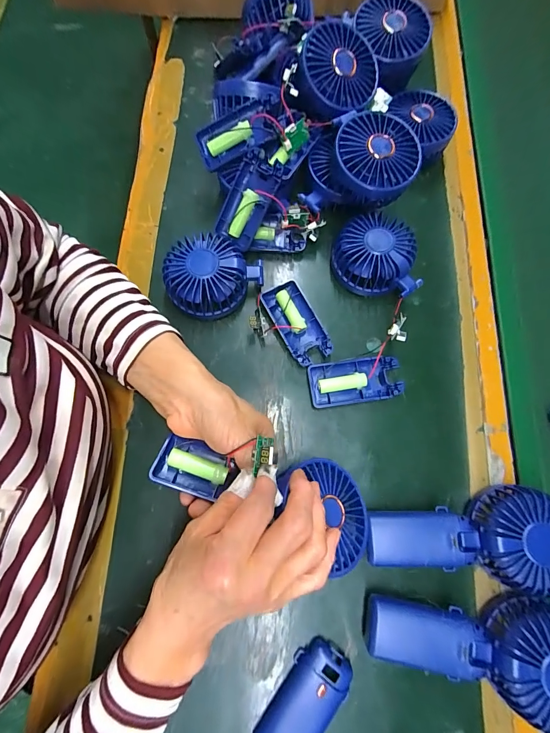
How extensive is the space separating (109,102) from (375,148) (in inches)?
61.93

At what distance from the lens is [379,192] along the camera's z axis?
0.32m

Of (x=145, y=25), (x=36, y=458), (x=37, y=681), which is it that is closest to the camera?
(x=36, y=458)

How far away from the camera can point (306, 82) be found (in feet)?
1.09

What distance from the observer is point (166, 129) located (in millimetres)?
429

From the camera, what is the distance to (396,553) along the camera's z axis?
0.940 feet

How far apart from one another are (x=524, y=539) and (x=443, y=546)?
6.4 cm

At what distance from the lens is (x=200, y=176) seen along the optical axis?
1.343ft

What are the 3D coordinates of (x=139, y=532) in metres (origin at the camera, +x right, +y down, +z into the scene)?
(-0.125, 0.154, 0.304)

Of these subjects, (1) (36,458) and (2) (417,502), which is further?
(2) (417,502)

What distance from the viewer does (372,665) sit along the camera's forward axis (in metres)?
0.29

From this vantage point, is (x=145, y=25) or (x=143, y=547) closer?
(x=143, y=547)

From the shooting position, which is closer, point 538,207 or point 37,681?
point 37,681

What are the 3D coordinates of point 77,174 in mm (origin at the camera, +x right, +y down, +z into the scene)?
(-929, -900, 1548)

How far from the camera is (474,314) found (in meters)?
0.37

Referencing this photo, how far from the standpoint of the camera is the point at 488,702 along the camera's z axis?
0.28 m

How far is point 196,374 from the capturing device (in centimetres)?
25.5

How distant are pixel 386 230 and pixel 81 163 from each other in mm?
1737

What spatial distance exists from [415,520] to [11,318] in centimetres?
34.3

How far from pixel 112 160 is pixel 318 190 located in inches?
59.92

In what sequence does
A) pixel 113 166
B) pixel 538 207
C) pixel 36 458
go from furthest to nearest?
pixel 113 166 → pixel 538 207 → pixel 36 458

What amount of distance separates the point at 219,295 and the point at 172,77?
345 millimetres

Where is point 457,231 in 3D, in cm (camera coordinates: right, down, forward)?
(22.1, -16.3, 40.0)
